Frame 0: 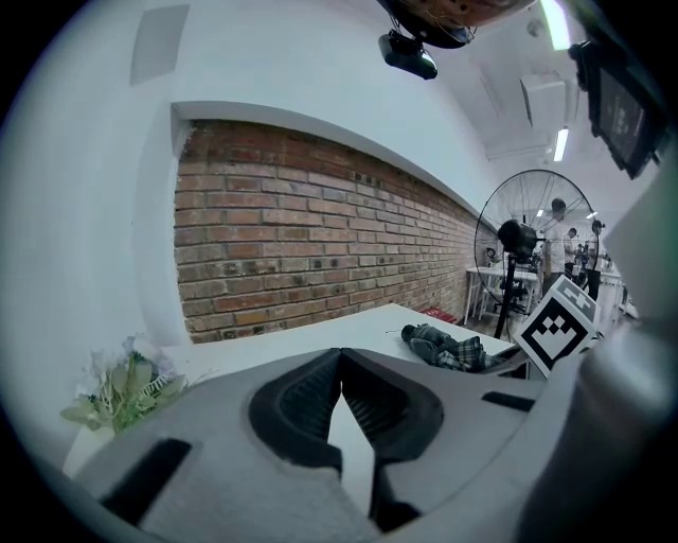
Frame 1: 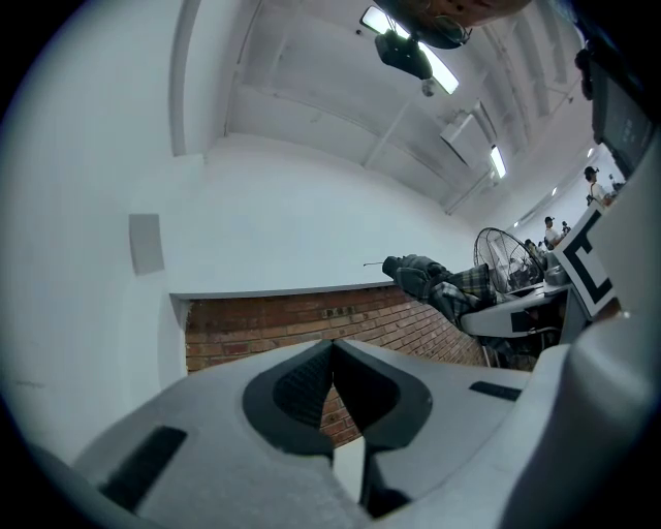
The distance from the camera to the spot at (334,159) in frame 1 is 167 cm.
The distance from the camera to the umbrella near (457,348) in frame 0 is 21 cm.
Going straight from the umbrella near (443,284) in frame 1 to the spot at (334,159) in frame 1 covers 198 cm.
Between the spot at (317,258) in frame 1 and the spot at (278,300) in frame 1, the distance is 30 cm.
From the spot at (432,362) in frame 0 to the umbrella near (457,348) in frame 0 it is 6 cm.
